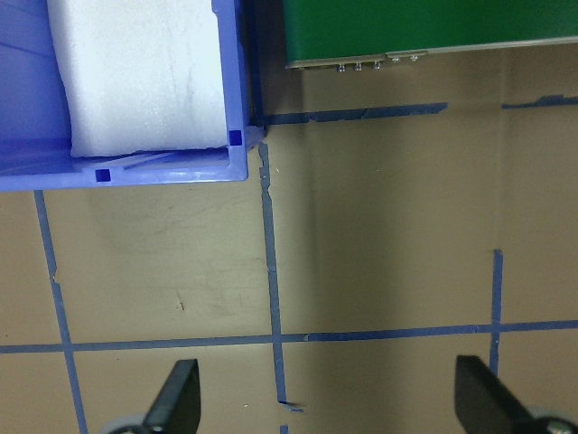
Up-down offset from the TCP line to the blue bin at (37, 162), per the wrist camera?
up: 8.3 cm

What's the left-right separation from the fingertips to the blue bin?
left: 23.0 cm

If we only count the gripper's forward direction, how far is the blue bin from the fingertips?
20.5 cm

